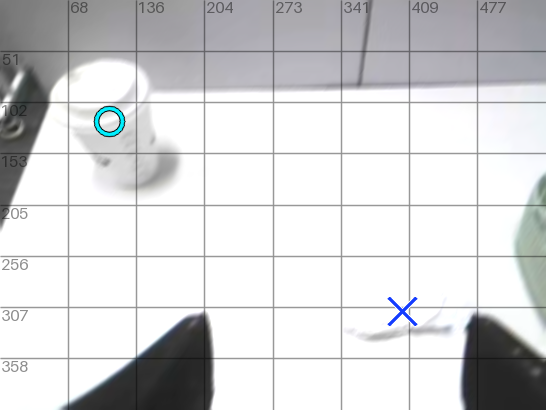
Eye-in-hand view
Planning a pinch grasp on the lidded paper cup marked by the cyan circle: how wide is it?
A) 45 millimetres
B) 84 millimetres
B

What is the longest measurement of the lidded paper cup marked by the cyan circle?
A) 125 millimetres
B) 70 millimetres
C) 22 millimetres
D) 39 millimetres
A

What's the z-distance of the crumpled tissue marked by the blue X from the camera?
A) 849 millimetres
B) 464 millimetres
B

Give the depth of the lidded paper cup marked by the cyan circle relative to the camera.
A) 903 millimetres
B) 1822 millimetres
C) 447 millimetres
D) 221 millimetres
C

